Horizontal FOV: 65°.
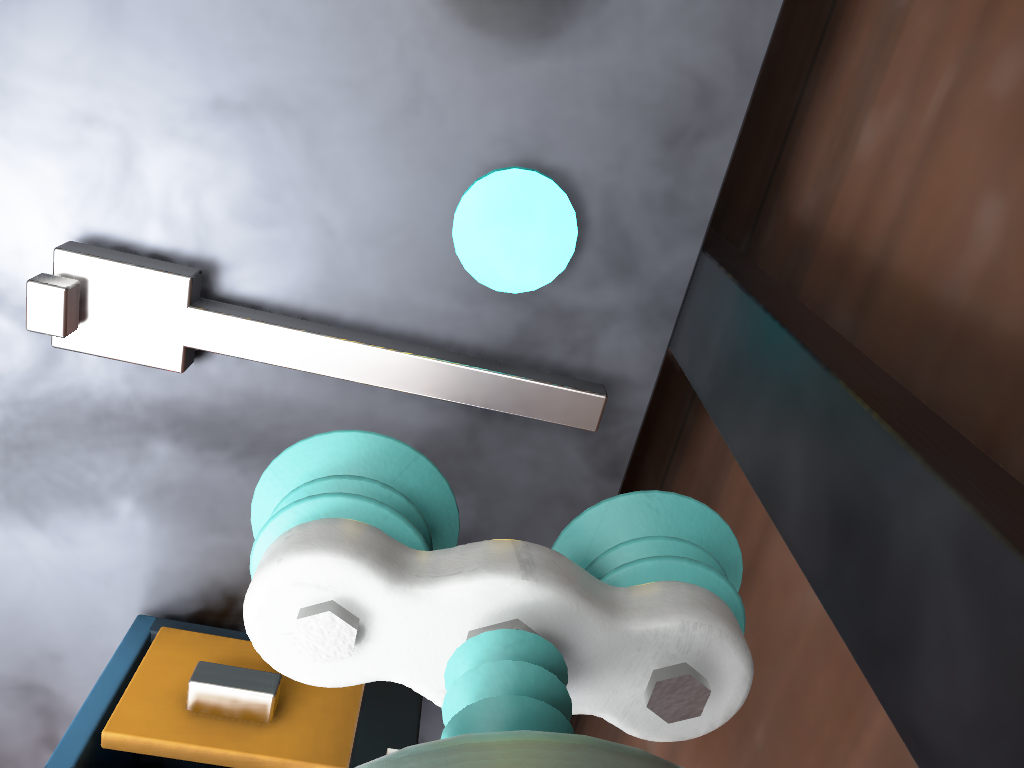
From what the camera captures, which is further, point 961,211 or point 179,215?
point 179,215

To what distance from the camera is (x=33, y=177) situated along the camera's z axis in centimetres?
41.2

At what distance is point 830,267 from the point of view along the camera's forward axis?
41.7 centimetres

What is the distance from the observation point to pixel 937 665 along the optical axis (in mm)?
194

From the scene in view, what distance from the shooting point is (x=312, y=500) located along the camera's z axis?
11.1 centimetres

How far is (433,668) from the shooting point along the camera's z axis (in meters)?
0.108

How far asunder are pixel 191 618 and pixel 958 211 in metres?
0.488

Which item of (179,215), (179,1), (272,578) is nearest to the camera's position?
(272,578)

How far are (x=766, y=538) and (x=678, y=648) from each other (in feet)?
1.108

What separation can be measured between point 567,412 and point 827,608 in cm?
22.3

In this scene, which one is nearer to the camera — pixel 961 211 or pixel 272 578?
pixel 272 578

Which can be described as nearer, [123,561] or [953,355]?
[953,355]

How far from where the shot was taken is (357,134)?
0.408 m

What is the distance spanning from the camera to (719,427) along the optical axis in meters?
0.360

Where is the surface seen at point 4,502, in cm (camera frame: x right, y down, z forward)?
(-30.6, 7.1, 48.6)

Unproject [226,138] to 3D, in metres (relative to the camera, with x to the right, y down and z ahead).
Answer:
(-0.145, -0.124, 0.407)

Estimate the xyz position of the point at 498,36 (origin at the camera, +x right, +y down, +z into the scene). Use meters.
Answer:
(-0.007, -0.169, 0.392)

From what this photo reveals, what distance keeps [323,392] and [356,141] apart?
14.2cm

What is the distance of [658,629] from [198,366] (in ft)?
1.318

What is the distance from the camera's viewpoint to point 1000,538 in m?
0.183

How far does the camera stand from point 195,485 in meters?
0.484

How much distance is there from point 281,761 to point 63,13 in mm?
395

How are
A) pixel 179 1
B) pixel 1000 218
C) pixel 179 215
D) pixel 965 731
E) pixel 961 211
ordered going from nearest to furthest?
pixel 965 731, pixel 1000 218, pixel 961 211, pixel 179 1, pixel 179 215
